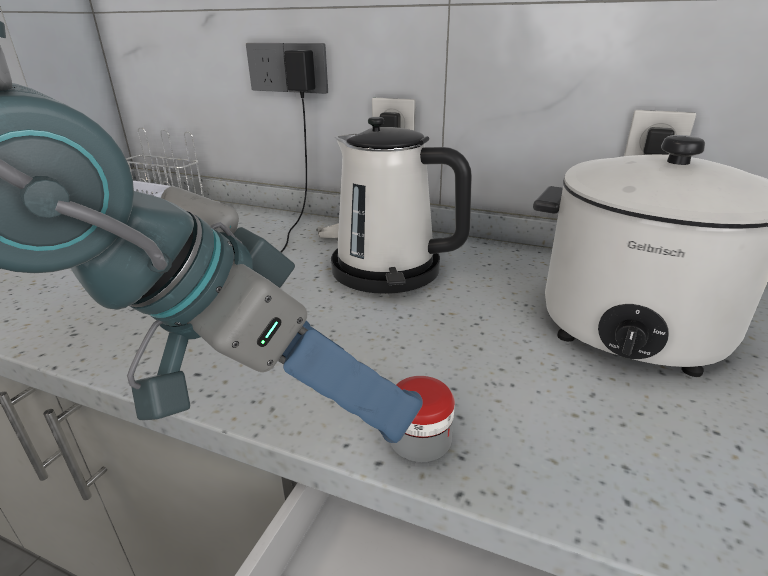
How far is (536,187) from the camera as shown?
0.859m

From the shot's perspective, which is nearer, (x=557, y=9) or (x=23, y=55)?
(x=557, y=9)

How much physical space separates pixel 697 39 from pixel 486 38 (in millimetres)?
298

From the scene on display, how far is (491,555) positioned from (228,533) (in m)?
0.376

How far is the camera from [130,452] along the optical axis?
0.682 metres

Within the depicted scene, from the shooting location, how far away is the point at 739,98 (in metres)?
0.694

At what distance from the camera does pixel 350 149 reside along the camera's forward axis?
2.257 feet

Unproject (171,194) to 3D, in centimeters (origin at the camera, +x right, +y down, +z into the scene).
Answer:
(-14.7, -6.5, 33.5)

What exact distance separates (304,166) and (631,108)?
24.18 inches

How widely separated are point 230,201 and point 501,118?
63.4 cm

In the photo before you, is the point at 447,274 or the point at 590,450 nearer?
the point at 590,450

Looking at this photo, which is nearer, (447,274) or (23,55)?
(447,274)

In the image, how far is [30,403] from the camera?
735 mm

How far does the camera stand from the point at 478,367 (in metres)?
0.581

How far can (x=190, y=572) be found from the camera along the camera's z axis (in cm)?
79.4

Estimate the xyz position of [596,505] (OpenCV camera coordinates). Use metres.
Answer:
(0.182, 0.186, 0.415)

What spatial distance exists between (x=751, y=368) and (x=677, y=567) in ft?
1.048

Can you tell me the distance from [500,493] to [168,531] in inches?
22.90

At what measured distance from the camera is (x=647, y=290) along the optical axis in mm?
524

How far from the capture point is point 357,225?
71.6 centimetres

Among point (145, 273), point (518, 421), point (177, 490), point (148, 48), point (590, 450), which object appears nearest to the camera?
point (145, 273)

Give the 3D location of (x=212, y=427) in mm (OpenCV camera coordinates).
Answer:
(-177, 144, 500)

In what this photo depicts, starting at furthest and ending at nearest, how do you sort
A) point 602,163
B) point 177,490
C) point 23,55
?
point 23,55 → point 177,490 → point 602,163
